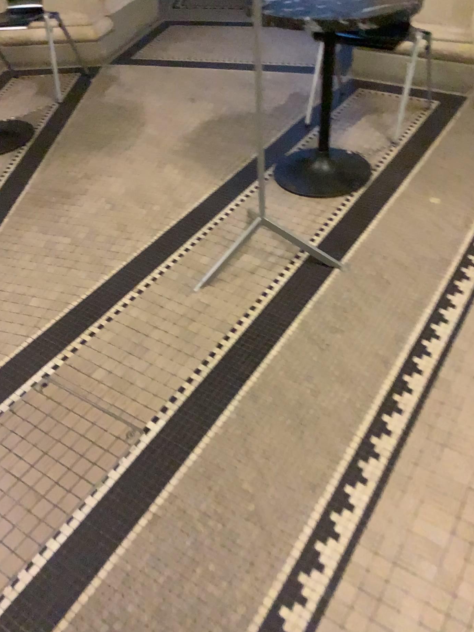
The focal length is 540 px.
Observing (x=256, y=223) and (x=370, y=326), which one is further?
(x=256, y=223)

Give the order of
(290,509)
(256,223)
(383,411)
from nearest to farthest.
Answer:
(290,509) < (383,411) < (256,223)

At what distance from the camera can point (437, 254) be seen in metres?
1.98

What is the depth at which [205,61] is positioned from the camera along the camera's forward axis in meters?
3.65

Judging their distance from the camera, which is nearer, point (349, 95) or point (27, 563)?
point (27, 563)

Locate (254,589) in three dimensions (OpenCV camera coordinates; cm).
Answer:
(4, 59, 118)

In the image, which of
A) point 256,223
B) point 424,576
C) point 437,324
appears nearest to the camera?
point 424,576

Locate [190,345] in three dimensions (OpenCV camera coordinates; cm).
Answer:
(-15, 9, 172)

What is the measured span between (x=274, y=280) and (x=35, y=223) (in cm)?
109

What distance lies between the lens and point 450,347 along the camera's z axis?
1648mm

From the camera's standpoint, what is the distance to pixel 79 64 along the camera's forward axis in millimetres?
3669

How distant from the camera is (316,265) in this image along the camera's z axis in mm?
1965

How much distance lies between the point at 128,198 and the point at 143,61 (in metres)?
1.83

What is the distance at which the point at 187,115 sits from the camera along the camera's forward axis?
119 inches

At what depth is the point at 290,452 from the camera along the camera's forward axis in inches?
55.8

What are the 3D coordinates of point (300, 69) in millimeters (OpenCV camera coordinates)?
(405, -1567, 3428)

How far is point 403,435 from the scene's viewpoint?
144 cm

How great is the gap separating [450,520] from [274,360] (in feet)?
2.09

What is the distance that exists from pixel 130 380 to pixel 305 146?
158cm

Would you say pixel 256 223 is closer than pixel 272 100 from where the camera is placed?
Yes

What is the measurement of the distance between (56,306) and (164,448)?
0.74 m

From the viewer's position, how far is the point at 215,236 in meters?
2.14

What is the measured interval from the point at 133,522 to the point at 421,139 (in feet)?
7.34
